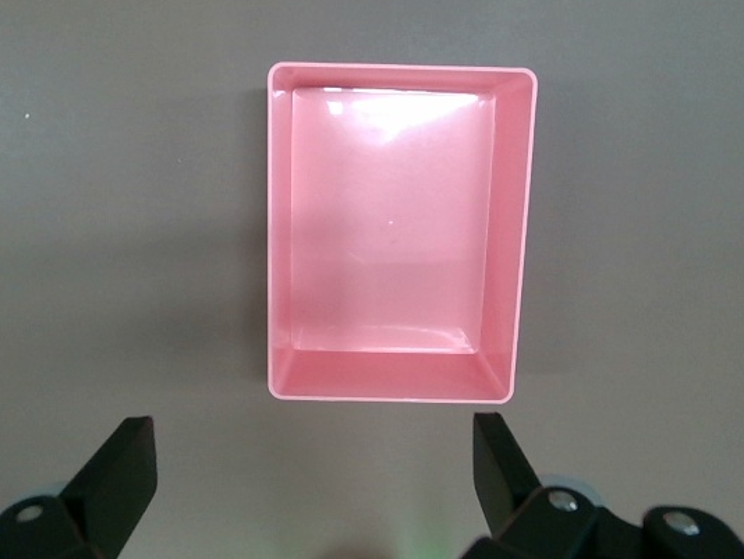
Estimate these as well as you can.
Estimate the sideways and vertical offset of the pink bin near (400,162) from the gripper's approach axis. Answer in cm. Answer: 7.0 centimetres to the right, 8.0 centimetres up.
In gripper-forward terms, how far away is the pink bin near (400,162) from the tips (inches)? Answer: 17.2 inches.
